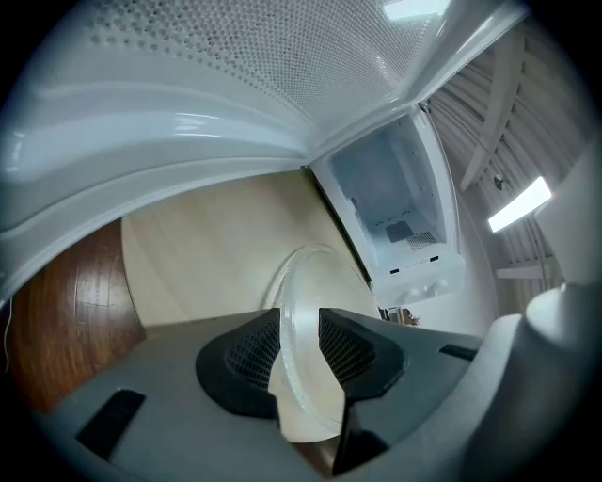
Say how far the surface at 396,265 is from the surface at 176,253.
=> 39.1 centimeters.
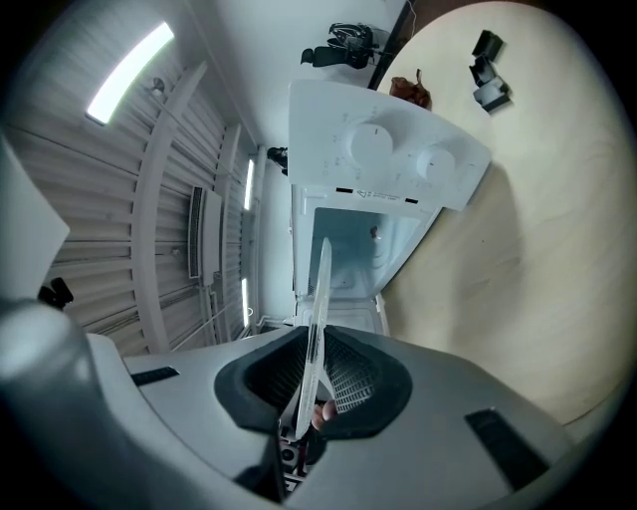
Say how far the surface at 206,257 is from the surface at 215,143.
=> 240.4 centimeters.
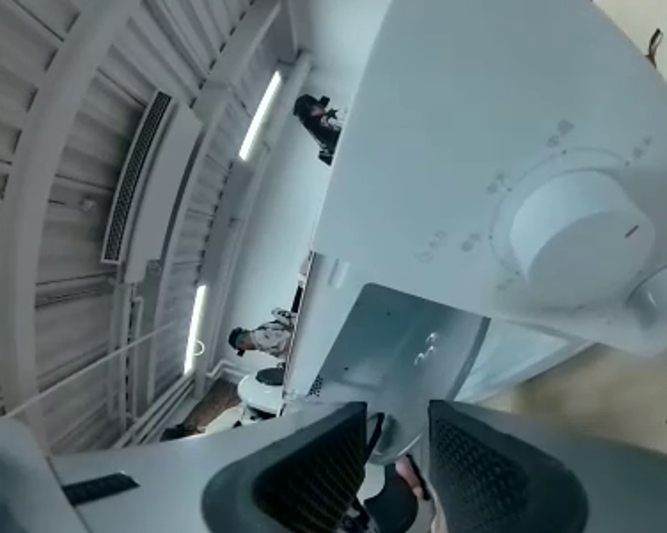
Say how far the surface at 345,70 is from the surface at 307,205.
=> 219.6 centimeters.
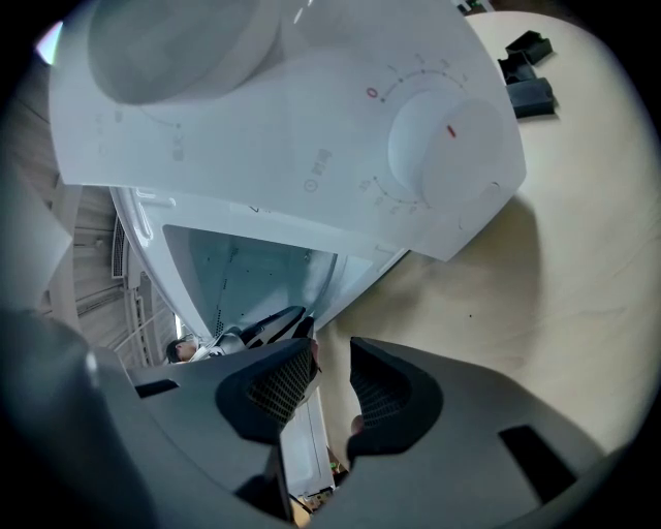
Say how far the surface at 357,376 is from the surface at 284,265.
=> 41.0 centimeters.
